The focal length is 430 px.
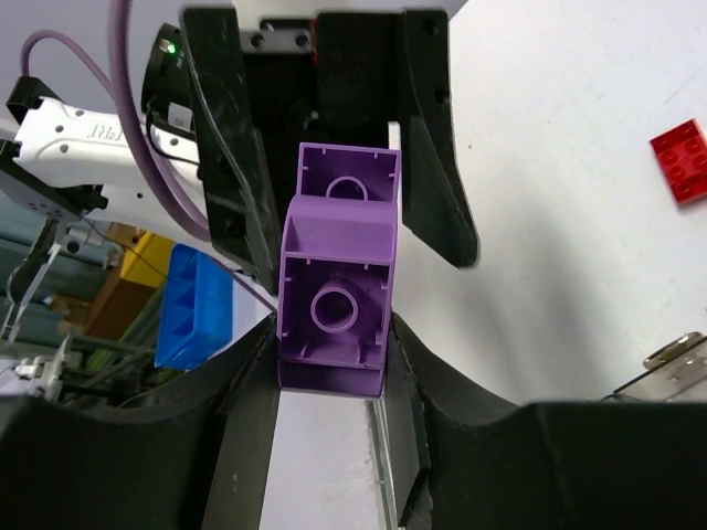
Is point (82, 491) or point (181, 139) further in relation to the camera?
point (181, 139)

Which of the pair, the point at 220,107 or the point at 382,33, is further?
the point at 382,33

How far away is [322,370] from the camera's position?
0.427 ft

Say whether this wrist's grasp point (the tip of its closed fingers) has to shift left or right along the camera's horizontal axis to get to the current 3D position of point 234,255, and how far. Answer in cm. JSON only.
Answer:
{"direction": "left", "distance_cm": 4.6}

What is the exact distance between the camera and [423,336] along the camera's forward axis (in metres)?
0.503

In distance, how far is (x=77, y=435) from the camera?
4.0cm

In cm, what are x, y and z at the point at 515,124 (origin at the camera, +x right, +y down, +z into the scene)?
(18.5, -16.9, 49.4)

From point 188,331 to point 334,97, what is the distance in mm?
948

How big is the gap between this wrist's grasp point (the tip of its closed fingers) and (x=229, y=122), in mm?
87

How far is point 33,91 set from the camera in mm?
371

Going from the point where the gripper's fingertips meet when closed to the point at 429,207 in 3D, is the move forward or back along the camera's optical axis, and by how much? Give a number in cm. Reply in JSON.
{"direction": "forward", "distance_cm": 3.7}

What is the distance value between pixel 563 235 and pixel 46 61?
80.9 centimetres

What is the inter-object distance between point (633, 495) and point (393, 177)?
0.116 metres

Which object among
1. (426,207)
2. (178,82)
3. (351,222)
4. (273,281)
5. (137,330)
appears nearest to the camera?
(351,222)

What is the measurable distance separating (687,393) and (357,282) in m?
0.296

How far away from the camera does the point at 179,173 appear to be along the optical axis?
0.343 m

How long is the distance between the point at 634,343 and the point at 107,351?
12.788 feet

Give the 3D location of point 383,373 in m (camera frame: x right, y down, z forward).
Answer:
(0.009, 0.031, 0.129)

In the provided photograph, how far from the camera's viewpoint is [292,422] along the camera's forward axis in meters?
0.645

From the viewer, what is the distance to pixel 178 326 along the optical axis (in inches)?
41.49

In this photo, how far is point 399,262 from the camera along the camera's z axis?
22.72 inches

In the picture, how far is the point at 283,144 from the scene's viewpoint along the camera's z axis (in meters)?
0.208

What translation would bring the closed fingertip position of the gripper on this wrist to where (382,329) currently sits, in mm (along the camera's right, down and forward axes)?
(15, 0, -24)

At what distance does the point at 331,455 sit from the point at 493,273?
12.18 inches

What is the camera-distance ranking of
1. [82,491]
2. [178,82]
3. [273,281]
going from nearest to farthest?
[82,491] → [273,281] → [178,82]

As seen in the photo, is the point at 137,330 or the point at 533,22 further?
the point at 137,330

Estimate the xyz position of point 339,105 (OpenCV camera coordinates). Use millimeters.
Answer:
(-7, -79, 206)
